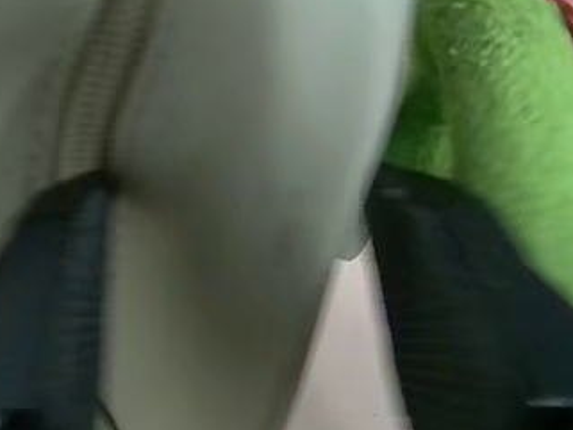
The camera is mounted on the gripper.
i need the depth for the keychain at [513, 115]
Approximately 97 mm

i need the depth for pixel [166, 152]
Approximately 83 mm

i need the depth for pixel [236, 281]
Approximately 92 mm

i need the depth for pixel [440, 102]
Approximately 104 mm

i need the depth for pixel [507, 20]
Approximately 100 mm

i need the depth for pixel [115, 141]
Approximately 88 mm

